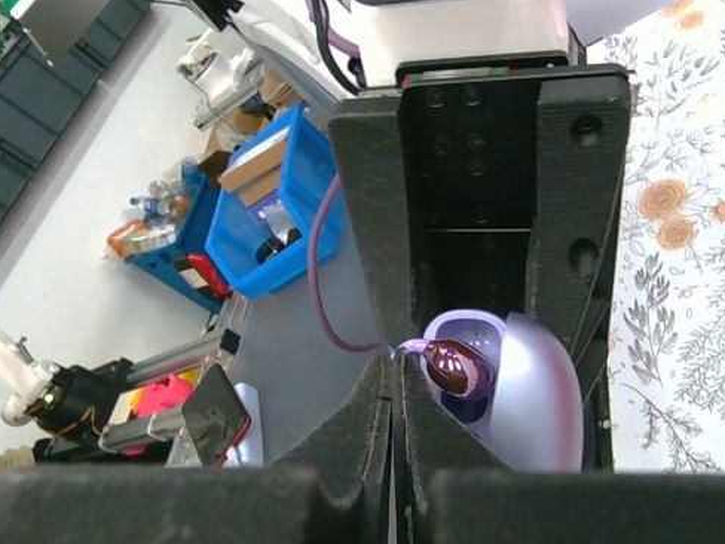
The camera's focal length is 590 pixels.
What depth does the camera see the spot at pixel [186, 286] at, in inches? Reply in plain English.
In this image, the depth of the spot at pixel [186, 286] is roughly 97.6 inches.
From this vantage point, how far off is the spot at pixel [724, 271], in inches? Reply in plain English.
The spot at pixel [724, 271] sits 15.6 inches from the camera.
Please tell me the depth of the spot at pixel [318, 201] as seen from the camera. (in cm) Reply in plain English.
Relative to the camera, the spot at pixel [318, 201] sits at a depth of 78.4 centimeters.
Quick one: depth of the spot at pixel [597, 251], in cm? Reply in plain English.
The spot at pixel [597, 251] has a depth from the camera of 15.2 centimeters.
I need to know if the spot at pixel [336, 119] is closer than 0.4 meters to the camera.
Yes
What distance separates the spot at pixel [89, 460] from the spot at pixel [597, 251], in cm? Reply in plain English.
The actual distance between the spot at pixel [89, 460] and the spot at pixel [597, 251] is close to 98.1 centimeters.
